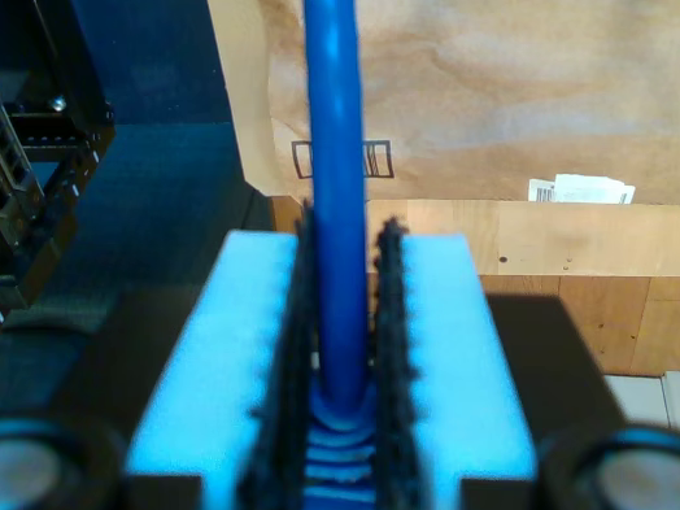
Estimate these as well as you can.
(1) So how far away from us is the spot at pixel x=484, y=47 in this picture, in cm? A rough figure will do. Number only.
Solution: 55
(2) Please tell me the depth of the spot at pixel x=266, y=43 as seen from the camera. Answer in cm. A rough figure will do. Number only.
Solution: 59
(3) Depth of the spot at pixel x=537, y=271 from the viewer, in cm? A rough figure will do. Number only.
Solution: 81
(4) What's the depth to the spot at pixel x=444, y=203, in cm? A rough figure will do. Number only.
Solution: 76
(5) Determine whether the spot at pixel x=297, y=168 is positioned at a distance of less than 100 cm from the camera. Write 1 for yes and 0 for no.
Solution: 1
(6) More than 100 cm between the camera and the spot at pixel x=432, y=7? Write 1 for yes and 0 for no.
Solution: 0
